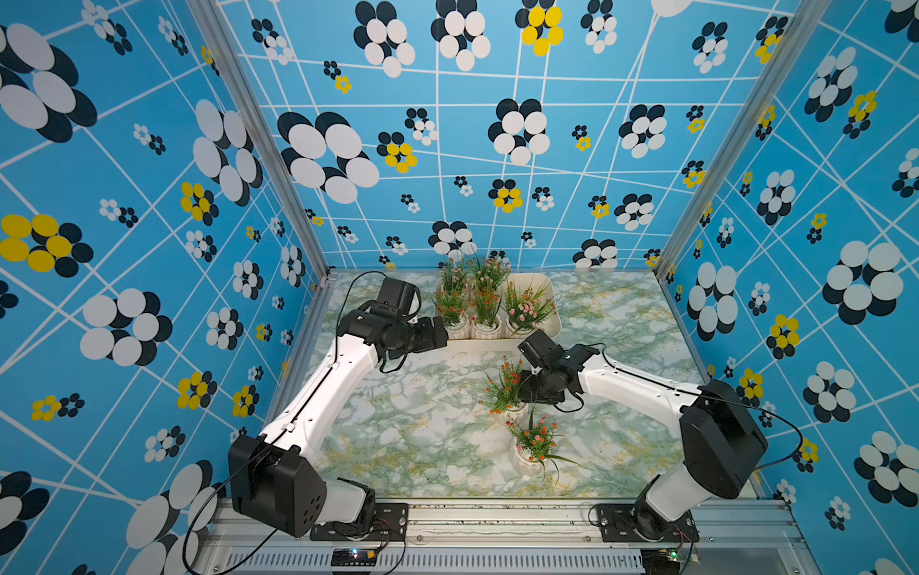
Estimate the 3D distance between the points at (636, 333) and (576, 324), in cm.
17.9
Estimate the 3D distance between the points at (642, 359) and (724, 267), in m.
0.332
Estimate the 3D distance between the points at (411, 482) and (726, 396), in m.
0.653
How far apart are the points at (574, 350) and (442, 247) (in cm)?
67.3
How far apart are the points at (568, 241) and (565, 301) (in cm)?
20.4
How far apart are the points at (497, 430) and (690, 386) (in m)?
0.494
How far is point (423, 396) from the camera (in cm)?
93.9
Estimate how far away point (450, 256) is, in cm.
123.8
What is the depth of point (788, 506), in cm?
77.2
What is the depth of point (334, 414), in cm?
48.2
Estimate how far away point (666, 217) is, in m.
1.097
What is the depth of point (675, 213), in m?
1.091
